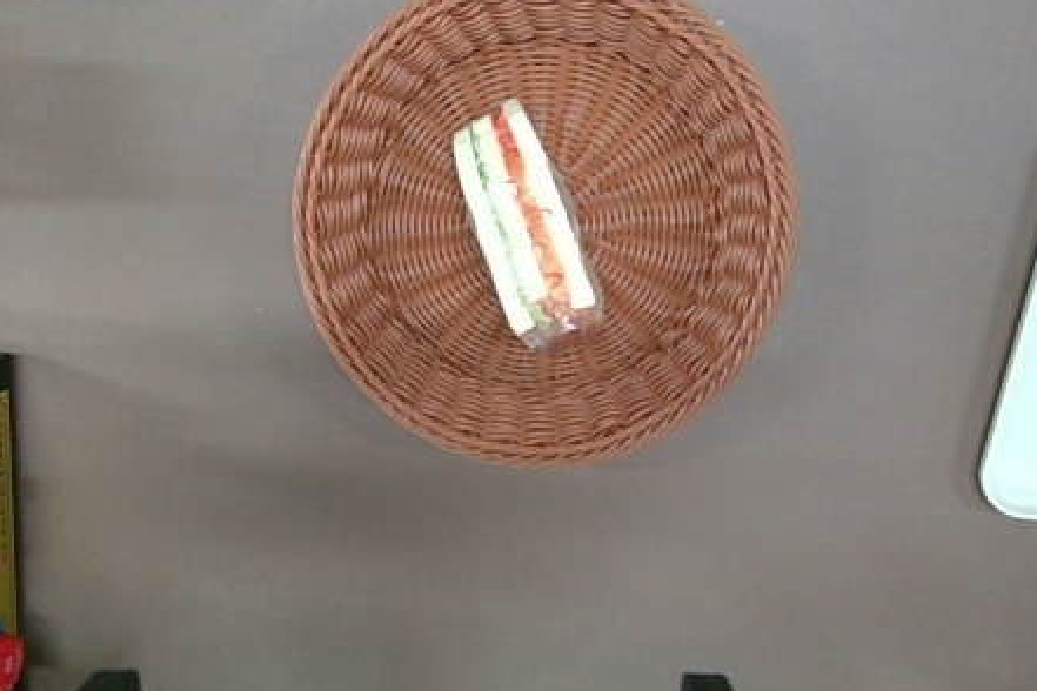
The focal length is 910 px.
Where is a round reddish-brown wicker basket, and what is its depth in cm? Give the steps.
Location: (365, 290)
Endpoints: (295, 213), (795, 213)
Size in the image = 795 - 295 = 500 px
Actual size ≈ 29.3 cm
Depth = focal length × actual size / size in the image = 910 × 29.3 / 500 = 53.3 cm
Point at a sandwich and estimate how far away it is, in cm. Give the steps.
Location: (525, 226)
Endpoints: (479, 240), (569, 207)
Size in the image = √((569 - 479)² + (240 - 207)²) = 96 px
Actual size ≈ 5.2 cm
Depth = focal length × actual size / size in the image = 910 × 5.2 / 96 = 49.3 cm
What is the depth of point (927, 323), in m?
0.60
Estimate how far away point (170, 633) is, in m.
0.69
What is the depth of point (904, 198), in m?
0.57
